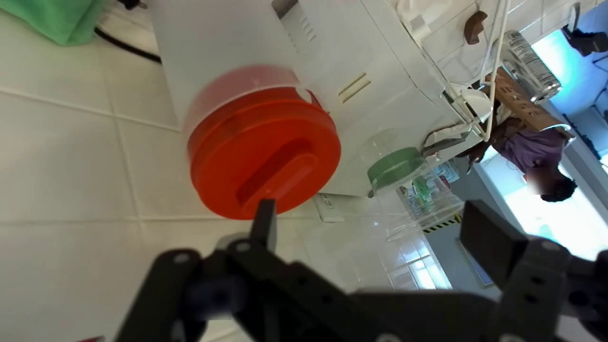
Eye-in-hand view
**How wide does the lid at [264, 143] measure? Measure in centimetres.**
10.6 centimetres.

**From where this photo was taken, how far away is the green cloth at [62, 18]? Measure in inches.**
12.0 inches.

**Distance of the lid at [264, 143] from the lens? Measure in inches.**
9.2 inches.

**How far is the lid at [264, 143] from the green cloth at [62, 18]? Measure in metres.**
0.230 metres.

